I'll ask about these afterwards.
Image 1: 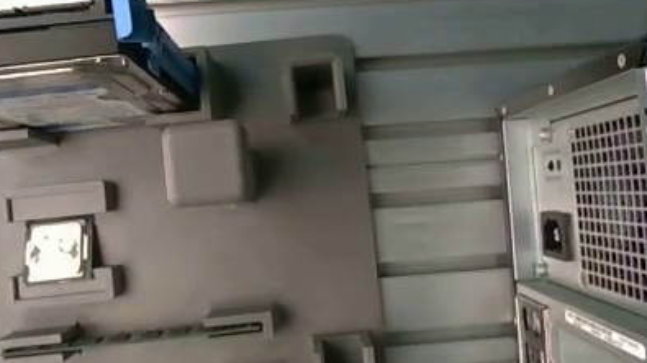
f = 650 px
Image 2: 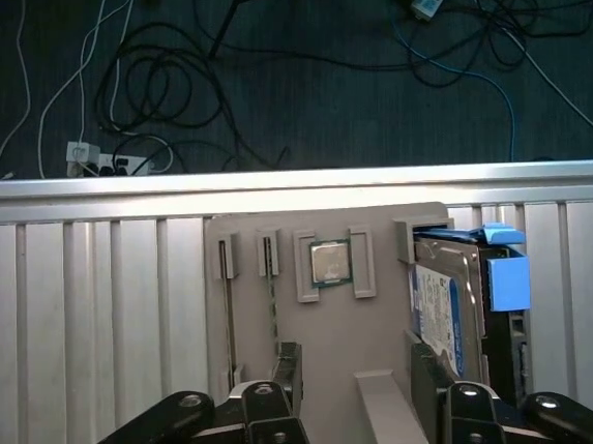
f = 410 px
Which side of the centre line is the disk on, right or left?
right
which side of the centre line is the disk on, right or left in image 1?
left
